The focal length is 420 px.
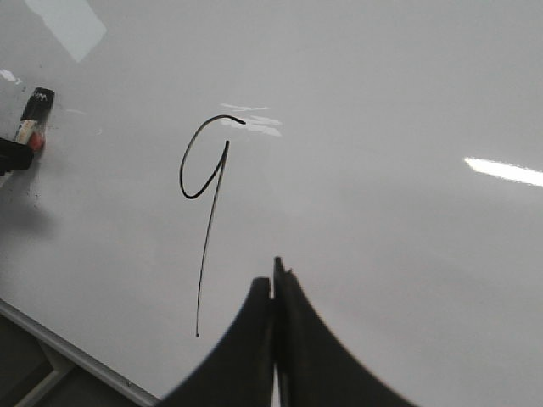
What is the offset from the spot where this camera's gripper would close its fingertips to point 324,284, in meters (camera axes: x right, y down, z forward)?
(0.045, 0.046, 0.242)

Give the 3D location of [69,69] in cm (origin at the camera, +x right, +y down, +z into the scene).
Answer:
(-23.9, -15.0, 50.6)

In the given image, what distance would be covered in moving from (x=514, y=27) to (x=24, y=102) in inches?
21.47

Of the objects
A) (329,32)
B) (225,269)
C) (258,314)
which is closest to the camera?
(258,314)

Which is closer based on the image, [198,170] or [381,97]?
[381,97]

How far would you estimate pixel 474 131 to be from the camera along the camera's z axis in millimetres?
306

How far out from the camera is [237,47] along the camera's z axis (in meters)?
0.403

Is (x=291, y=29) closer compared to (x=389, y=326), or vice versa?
(x=389, y=326)

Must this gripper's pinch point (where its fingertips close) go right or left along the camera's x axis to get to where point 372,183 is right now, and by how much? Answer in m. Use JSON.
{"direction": "right", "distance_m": 0.082}

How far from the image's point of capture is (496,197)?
11.74 inches

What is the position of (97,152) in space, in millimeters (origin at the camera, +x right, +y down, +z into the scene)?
(-201, -49, 491)

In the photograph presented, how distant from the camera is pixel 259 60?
1.287 feet

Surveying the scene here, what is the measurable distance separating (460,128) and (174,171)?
0.275 meters

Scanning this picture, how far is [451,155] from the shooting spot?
12.31 inches

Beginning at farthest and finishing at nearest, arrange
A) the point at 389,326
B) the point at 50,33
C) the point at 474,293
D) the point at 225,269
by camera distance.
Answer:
the point at 50,33
the point at 225,269
the point at 389,326
the point at 474,293

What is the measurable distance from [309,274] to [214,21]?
261mm

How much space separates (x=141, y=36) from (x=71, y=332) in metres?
0.360

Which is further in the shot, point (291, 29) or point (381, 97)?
point (291, 29)

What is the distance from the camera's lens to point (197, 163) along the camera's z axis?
0.426 m

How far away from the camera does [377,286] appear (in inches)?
13.26

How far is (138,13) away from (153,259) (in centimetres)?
26.8

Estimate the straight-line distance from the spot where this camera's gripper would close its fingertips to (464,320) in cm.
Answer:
24.2

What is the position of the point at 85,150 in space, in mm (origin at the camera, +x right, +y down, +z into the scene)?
(-218, -51, 500)

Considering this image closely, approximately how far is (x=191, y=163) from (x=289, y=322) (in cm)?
35.8

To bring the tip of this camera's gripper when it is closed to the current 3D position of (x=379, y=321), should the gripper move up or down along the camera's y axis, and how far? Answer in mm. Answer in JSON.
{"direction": "down", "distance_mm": 70}

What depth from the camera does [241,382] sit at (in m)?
0.067

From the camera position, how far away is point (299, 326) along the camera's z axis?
0.085m
